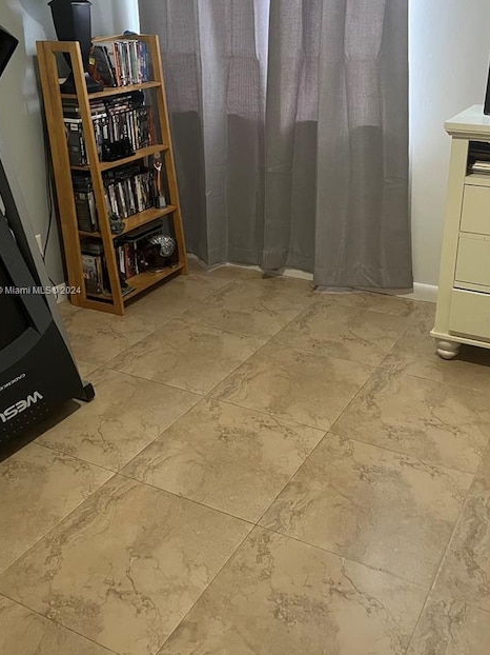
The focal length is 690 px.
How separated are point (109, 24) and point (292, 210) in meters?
1.19

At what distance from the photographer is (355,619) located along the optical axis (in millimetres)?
1567

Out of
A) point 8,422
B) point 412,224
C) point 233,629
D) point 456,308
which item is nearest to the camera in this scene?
point 233,629

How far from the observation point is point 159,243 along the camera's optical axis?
3183mm

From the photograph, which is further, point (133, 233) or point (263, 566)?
point (133, 233)

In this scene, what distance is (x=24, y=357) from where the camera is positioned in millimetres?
2130

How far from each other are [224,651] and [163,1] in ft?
8.77

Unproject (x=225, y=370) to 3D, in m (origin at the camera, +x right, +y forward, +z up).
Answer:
(-0.07, 2.57, -0.16)

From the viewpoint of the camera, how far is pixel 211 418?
2.29 metres

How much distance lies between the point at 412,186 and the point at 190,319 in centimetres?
112

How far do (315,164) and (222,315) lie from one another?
78 cm

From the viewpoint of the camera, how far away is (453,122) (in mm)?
2224

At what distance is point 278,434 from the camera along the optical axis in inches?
86.7

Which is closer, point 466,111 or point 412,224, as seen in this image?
point 466,111

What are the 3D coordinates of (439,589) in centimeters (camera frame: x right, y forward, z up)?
(46, 163, -62)

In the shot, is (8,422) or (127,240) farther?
(127,240)

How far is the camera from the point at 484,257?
2348 mm

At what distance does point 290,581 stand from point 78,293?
1827mm

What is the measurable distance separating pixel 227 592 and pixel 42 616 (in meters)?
0.42

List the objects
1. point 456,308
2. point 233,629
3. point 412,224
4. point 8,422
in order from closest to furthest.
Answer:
point 233,629 → point 8,422 → point 456,308 → point 412,224

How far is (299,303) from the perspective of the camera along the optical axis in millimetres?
3074

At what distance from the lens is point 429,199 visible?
2900 millimetres

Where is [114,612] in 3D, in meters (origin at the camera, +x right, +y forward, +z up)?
(-0.30, 1.61, -0.64)
